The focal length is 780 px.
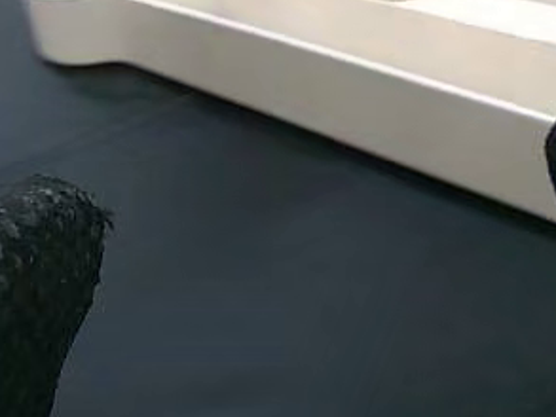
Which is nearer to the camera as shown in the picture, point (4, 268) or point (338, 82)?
point (4, 268)

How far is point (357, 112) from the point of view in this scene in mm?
278

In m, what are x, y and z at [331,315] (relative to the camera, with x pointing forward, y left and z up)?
(0.219, -0.015, -0.029)

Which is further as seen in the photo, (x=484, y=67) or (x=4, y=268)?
(x=484, y=67)

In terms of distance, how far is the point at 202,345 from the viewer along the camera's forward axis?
0.696 feet

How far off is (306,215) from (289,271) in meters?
0.029

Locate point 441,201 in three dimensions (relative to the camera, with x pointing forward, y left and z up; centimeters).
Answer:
(25.9, -5.5, 0.3)

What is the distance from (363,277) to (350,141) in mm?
70

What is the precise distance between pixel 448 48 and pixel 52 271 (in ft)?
0.789

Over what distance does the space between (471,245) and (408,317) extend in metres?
0.038

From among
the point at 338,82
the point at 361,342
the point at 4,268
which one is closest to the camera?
the point at 4,268

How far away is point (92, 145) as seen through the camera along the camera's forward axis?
29.9 centimetres

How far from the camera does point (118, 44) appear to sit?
0.343 m

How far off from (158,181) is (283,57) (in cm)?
6.7

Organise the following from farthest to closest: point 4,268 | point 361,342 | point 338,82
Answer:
point 338,82
point 361,342
point 4,268

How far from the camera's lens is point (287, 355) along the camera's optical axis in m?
0.208

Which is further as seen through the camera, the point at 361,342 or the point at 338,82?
the point at 338,82

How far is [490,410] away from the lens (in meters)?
0.191

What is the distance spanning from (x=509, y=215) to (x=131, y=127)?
0.150 m

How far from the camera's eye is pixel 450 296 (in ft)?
0.731

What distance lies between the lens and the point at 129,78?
341 mm

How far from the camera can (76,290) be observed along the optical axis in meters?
0.095

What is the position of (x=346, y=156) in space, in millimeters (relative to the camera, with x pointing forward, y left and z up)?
(285, -25, 20)
